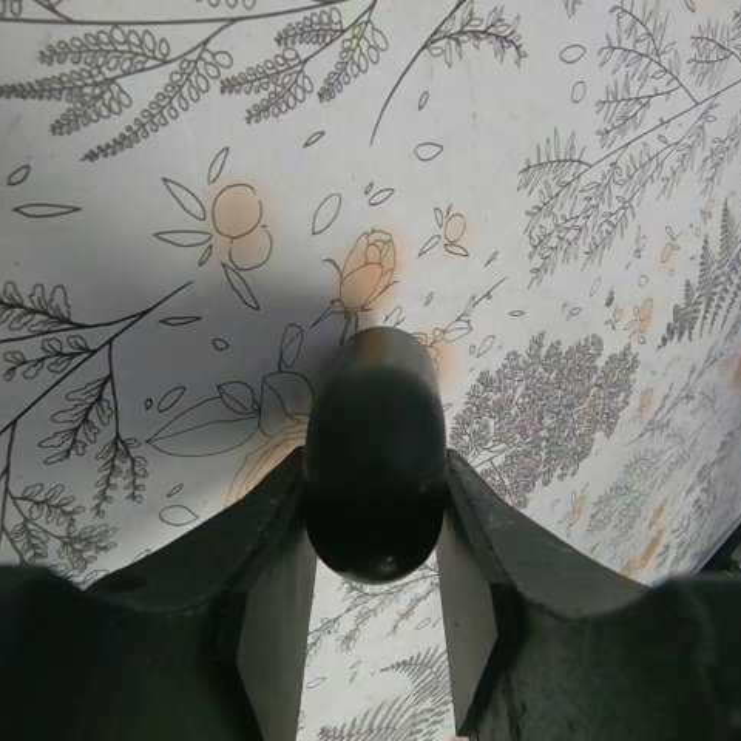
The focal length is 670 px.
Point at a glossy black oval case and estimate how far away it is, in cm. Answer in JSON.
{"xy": [375, 448], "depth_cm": 9.9}
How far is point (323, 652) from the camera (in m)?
0.205
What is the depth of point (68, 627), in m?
0.040
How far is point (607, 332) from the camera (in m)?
0.256
